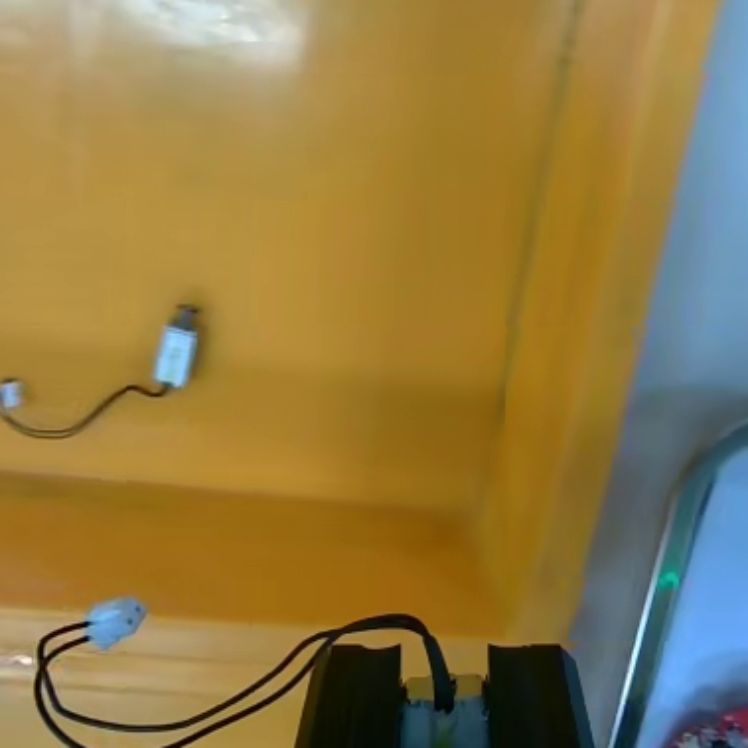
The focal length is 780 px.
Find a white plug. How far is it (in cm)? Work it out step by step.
Pixel: (113, 622)
Edges: (103, 602), (125, 636)
Size in the image = sqrt((125 - 103)^2 + (636 - 602)^2) = 40 px
Real size ≈ 1.2 cm
Distance = focal length * real size / size in the image = 780 * 1.2 / 40 = 23.4 cm
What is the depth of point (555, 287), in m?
0.25
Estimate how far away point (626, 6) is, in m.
0.21
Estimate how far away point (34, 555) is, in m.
0.25
